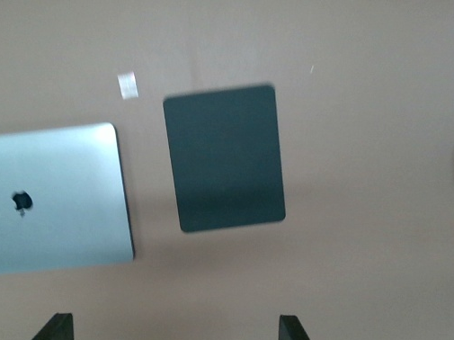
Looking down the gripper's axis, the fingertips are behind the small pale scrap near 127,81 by 34.7 centimetres.
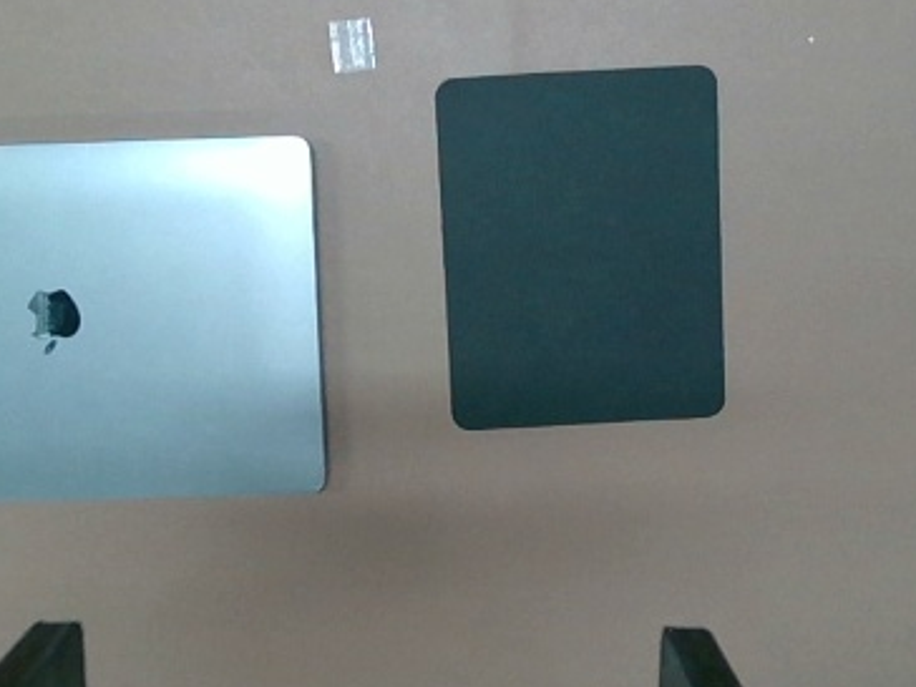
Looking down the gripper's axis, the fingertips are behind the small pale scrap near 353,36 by 40.7 centimetres.
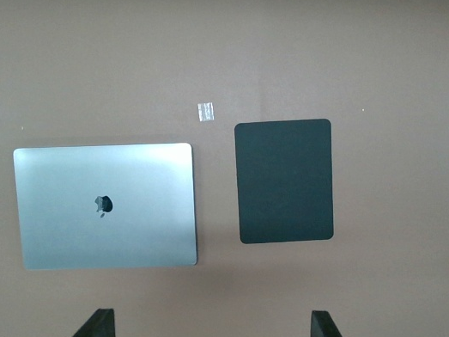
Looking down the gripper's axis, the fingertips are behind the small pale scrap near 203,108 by 40.4 centimetres.
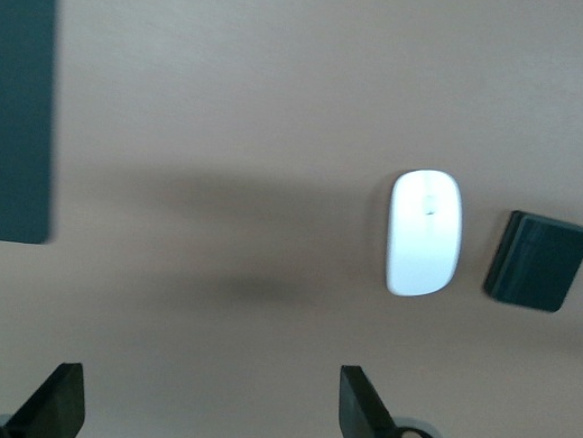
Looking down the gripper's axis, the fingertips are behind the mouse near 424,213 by 20.5 centimetres.
